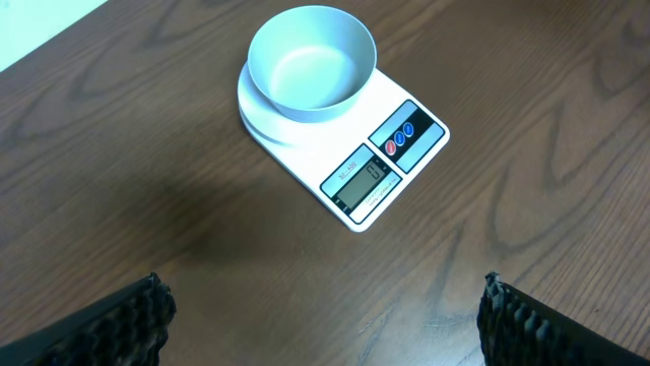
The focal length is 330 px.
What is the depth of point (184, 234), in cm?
33.9
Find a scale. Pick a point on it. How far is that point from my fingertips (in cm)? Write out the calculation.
Where the fingertips would meet: pixel (324, 299), depth: about 9.5 cm
Scale: pixel (327, 153), depth: about 33.9 cm
Forward = object depth - fingertip depth = 33.9 - 9.5 = 24.4 cm
Right of the fingertips: about 0.1 cm
Down from the fingertips: about -6.4 cm
Straight-line distance = sqrt(forward^2 + right^2 + down^2) = sqrt(24.4^2 + 0.1^2 + (-6.4)^2) = 25.2 cm
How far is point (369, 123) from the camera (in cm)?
35.0
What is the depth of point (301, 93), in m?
0.348
